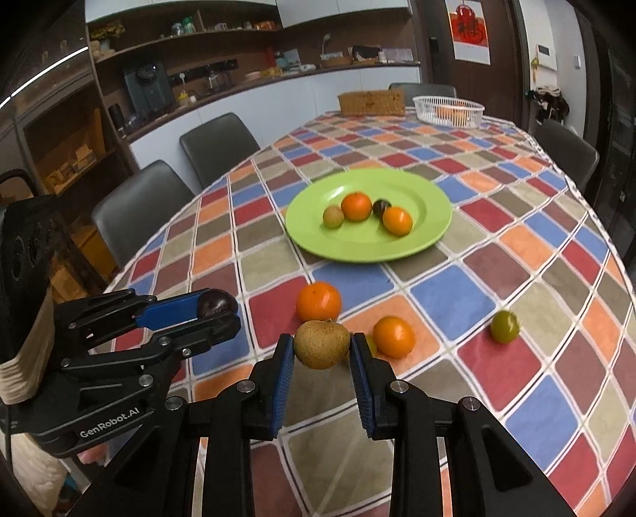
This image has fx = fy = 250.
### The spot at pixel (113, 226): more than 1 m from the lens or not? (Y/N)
N.

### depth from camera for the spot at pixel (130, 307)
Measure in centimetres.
~12.2 cm.

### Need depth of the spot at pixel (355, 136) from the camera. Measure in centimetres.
~60.1 cm.

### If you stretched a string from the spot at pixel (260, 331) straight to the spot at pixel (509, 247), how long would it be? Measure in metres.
~0.302 m.

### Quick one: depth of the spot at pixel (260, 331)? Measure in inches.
~9.0 in.

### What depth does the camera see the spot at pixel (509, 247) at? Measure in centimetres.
~23.4 cm.

